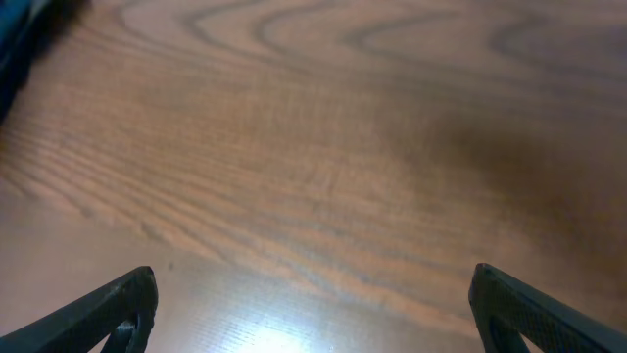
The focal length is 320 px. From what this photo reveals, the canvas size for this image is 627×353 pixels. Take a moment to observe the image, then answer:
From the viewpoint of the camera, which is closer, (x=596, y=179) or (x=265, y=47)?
(x=596, y=179)

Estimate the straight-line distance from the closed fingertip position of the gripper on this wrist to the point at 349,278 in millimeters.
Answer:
185

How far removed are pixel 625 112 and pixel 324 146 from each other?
24.6 centimetres

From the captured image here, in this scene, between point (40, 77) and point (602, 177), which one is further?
point (40, 77)

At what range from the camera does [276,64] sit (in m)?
0.33

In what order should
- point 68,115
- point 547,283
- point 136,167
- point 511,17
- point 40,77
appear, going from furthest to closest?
point 40,77 → point 68,115 → point 136,167 → point 511,17 → point 547,283

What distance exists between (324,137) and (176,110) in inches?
6.67

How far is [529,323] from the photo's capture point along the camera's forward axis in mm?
70

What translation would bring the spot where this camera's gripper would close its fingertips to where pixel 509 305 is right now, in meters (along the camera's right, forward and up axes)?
(0.049, -0.018, 0.003)

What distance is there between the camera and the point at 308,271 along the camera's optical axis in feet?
0.91

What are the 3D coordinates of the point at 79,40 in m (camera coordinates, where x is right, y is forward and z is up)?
(-0.297, 0.405, 0.173)

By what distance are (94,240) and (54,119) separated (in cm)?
16.9

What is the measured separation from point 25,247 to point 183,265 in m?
0.20

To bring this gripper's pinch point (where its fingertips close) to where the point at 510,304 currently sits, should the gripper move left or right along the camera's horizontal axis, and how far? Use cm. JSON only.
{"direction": "right", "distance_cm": 4.9}

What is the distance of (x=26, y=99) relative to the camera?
400 millimetres

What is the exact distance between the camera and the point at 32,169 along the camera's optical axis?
37.2cm

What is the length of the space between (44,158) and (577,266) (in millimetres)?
540

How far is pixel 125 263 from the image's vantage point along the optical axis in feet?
1.04

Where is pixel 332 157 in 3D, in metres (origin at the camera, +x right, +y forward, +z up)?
(0.021, 0.297, 0.016)

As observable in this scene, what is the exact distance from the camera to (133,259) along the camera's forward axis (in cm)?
31.6

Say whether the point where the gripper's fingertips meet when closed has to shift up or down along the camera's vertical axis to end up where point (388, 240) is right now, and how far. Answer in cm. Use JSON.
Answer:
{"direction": "down", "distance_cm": 2.1}

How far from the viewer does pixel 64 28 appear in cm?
41.6

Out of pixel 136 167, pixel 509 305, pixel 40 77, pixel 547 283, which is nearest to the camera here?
pixel 509 305

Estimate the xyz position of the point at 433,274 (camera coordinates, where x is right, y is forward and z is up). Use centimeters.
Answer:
(9.9, 25.6, -8.0)

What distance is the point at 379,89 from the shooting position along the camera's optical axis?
0.994ft

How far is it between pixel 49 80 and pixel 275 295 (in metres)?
0.40

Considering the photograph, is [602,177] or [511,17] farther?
[511,17]
